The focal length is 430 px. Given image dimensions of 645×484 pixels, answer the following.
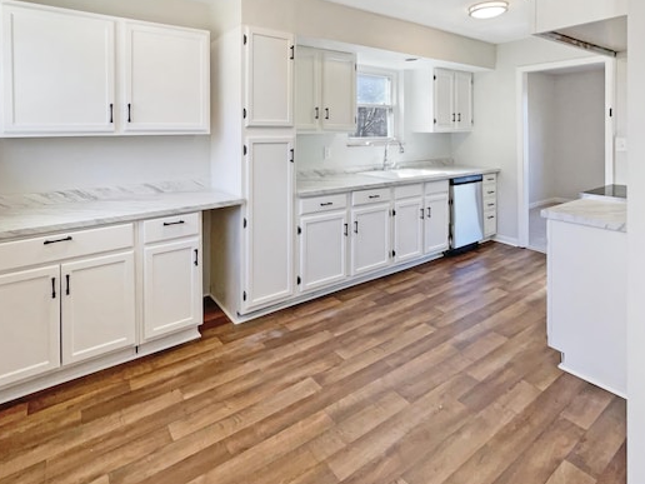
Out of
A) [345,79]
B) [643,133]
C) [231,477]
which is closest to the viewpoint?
[643,133]

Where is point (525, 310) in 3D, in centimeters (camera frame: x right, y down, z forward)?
(158, 54, 343)

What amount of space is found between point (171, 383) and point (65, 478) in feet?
2.46

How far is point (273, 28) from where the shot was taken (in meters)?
3.08

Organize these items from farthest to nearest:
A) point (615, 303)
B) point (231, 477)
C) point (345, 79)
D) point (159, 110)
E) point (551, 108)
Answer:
point (551, 108), point (345, 79), point (159, 110), point (615, 303), point (231, 477)

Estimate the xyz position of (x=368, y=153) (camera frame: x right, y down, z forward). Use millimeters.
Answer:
(516, -1015, 4928)

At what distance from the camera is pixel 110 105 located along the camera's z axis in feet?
8.75

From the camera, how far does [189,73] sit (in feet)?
9.70

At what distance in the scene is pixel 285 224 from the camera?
3.33m

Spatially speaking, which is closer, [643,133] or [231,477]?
[643,133]

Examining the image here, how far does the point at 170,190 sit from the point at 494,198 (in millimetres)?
3915

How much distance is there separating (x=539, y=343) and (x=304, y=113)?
8.18 ft

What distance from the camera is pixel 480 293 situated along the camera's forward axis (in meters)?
3.81

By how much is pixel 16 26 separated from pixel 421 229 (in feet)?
12.1

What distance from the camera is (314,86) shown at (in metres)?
3.71

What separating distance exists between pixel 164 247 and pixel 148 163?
3.00 ft

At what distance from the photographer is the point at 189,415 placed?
2.10 metres

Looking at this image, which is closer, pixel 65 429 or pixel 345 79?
pixel 65 429

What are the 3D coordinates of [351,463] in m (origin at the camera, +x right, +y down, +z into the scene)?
(0.12, 0.93, 1.80)

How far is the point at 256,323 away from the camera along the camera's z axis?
321 cm

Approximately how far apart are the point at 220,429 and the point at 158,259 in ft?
3.74

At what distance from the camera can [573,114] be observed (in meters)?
6.96

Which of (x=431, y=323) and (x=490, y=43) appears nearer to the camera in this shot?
(x=431, y=323)
